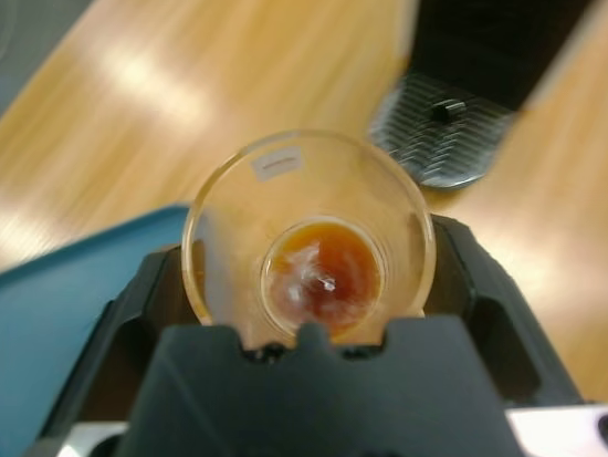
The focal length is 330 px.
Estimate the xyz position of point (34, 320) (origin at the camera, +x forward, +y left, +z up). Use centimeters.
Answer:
(25.2, 21.0, -7.2)

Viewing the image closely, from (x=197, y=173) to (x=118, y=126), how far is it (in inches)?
3.59

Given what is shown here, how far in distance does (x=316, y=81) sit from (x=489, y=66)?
0.428 feet

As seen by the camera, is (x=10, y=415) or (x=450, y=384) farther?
(x=10, y=415)

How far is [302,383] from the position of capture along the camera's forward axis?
4.7 centimetres

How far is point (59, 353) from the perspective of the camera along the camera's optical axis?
0.24 metres

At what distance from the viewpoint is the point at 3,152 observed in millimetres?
309

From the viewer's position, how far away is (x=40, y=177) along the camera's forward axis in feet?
0.97

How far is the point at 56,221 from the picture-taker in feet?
0.91

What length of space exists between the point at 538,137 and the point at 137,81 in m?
0.34

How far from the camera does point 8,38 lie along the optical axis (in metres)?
1.51

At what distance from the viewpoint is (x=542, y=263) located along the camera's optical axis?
21.6 cm

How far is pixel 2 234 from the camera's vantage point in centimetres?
28.2

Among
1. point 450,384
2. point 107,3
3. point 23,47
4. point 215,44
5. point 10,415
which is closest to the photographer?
point 450,384

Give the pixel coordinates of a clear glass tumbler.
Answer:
(308, 234)

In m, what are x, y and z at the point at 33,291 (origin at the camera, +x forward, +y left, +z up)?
(0.259, 0.216, -0.050)

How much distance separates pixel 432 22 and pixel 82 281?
11.92 inches

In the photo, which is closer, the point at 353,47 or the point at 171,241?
the point at 171,241
